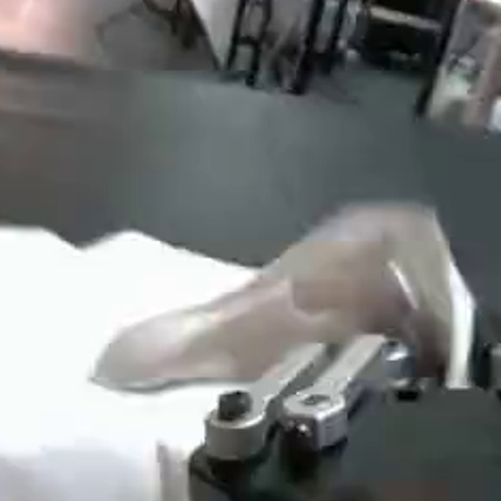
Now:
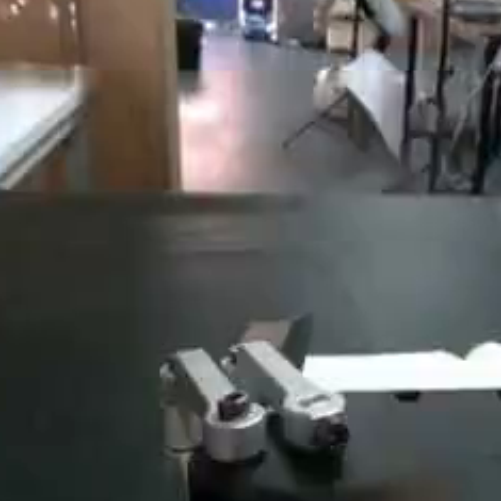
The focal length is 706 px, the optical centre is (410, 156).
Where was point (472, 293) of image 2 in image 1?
[164, 178]
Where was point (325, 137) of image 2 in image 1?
[145, 27]
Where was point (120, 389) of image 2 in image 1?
out of view
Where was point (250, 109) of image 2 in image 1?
out of view
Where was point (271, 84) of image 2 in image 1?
out of view
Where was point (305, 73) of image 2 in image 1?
out of view
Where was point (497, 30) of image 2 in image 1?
out of view
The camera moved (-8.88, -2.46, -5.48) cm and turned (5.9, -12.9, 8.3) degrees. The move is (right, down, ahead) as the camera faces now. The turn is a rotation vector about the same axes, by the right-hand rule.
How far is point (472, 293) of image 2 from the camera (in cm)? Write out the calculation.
Match in image 1: (164, 178)
Lens distortion: small
With the camera's turn undone = (164, 178) rotated by (-5.9, 12.9, -8.3) degrees = (340, 271)
Shift in x = 340 - 472 = -132 px
Pixels from centre = 340 - 410 = -70 px
Depth = (focal length · move right - pixels from centre · move ahead) / shift = (706 · (-8.88) - (-70) · (-5.48)) / (-132) = (-6269.28 - 383.6) / (-132) = -6652.88 / (-132) = 50.4 cm
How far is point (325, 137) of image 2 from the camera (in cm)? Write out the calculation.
Match in image 1: (145, 27)
Lens distortion: small
With the camera's turn undone = (145, 27) rotated by (-5.9, 12.9, -8.3) degrees = (307, 132)
Shift in x = 307 - 325 = -18 px
Pixels from centre = 307 - 410 = -103 px
Depth = (focal length · move right - pixels from centre · move ahead) / shift = (706 · (-8.88) - (-103) · (-5.48)) / (-18) = (-6269.28 - 564.44) / (-18) = -6833.72 / (-18) = 379.7 cm
